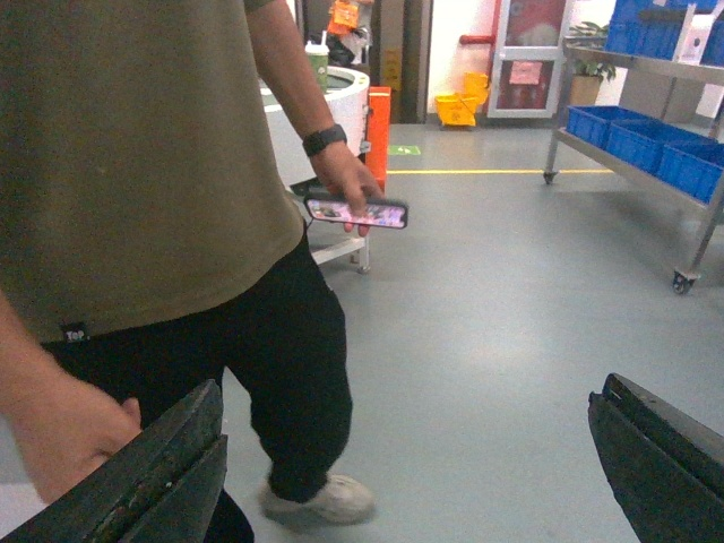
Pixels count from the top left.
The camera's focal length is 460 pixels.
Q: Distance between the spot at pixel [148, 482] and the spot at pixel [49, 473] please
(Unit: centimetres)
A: 32.9 cm
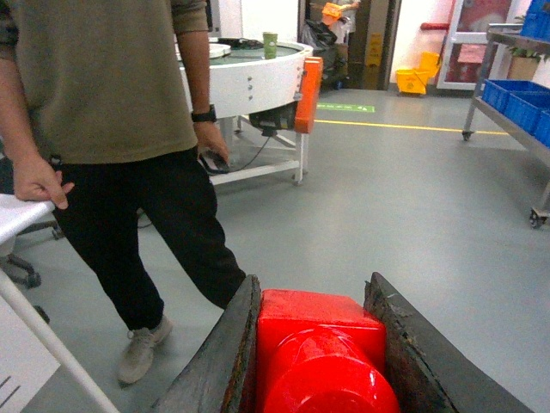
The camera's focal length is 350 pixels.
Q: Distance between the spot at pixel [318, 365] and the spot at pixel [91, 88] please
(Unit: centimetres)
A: 76.8 cm
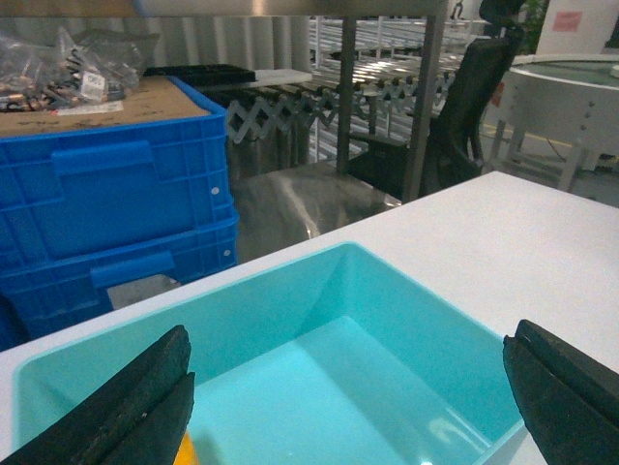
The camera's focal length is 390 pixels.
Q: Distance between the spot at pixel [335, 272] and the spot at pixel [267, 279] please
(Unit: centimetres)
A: 8.4 cm
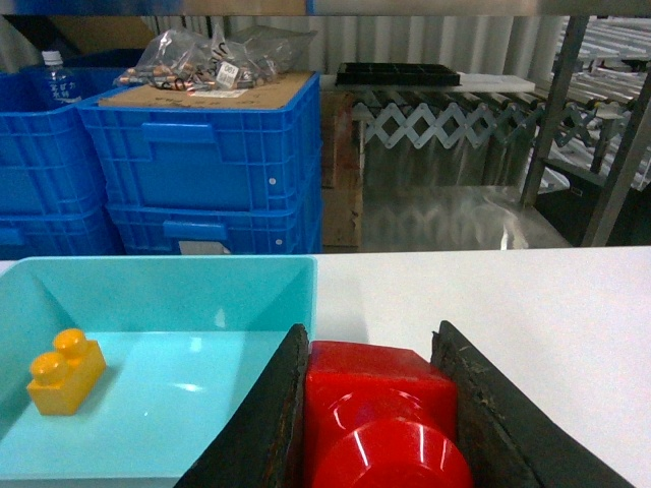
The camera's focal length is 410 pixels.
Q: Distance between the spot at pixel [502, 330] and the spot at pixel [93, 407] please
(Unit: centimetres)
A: 45.6 cm
